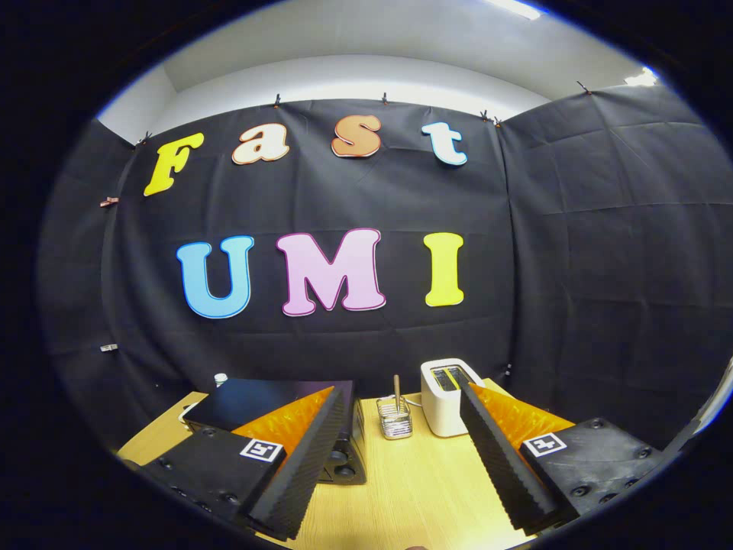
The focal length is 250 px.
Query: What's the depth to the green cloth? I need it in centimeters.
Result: Not in this picture
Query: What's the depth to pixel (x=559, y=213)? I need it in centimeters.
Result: 73.6 cm
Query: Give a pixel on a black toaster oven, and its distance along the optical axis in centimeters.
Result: (x=266, y=396), 42.7 cm
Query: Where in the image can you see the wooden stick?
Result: (x=397, y=387)
